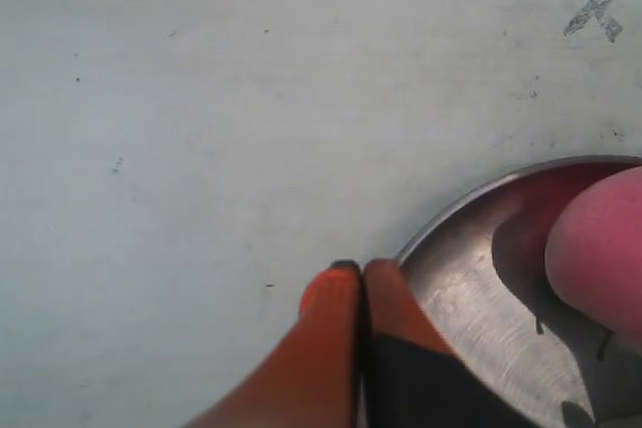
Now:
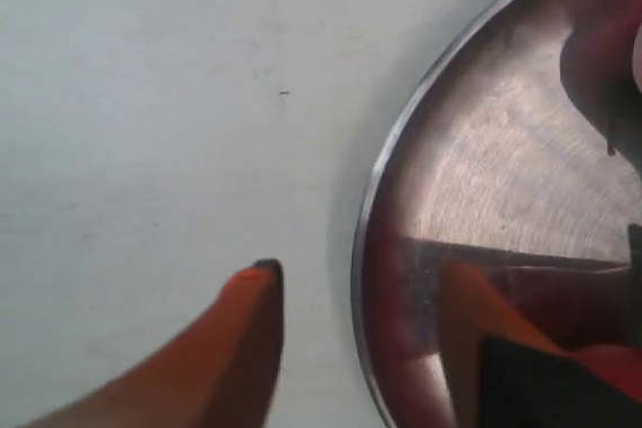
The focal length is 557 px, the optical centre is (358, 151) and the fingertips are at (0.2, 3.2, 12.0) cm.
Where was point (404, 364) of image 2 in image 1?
out of view
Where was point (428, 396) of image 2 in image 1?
out of view
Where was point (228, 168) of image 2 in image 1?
[217, 350]
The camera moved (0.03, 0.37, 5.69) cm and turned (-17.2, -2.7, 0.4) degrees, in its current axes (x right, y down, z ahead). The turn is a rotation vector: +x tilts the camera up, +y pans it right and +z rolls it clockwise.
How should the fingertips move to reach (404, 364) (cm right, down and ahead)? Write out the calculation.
In image 1: out of view, so can't triangulate
Depth ~ 23.1 cm
Right of the camera = (x - centre x) * depth / focal length = (404 - 358) * 23.1 / 557 = 1.9 cm
Down from the camera = (y - centre y) * depth / focal length = (364 - 151) * 23.1 / 557 = 8.8 cm
From the fingertips = (right, down, depth) - fingertips = (1.9, 8.8, 23.1) - (0.2, 3.2, 12.0) = (1.7, 5.6, 11.1) cm
Would closing now pinch that exact spot? no
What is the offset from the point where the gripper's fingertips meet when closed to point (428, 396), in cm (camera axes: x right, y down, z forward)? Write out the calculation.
In image 1: out of view, so can't triangulate
Depth ~ 23.5 cm
Right of the camera = (x - centre x) * depth / focal length = (428 - 358) * 23.5 / 557 = 3.0 cm
Down from the camera = (y - centre y) * depth / focal length = (396 - 151) * 23.5 / 557 = 10.3 cm
From the fingertips = (right, down, depth) - fingertips = (3.0, 10.3, 23.5) - (0.2, 3.2, 12.0) = (2.8, 7.1, 11.5) cm
Would closing now pinch that exact spot? no
